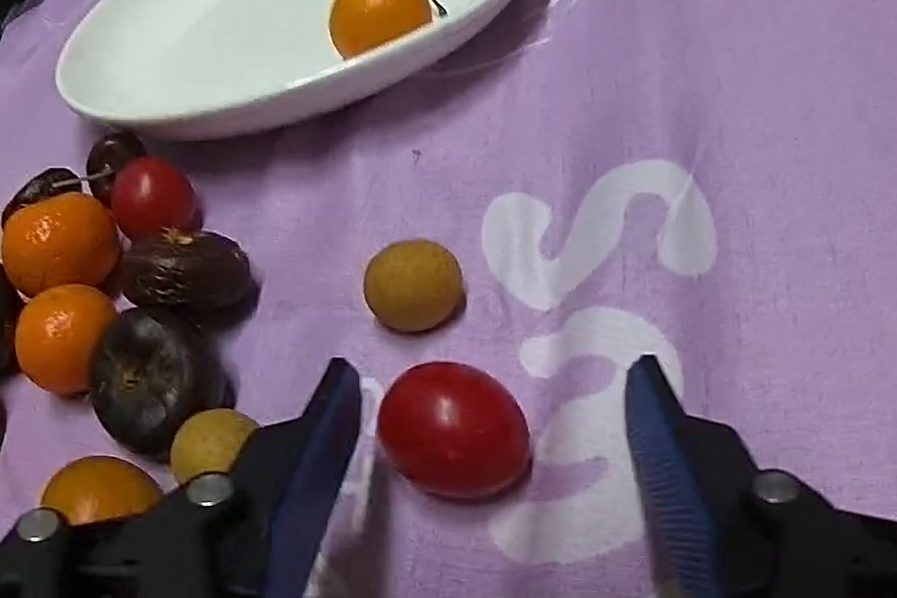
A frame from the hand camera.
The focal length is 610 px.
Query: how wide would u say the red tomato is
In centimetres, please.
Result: 3.2 cm
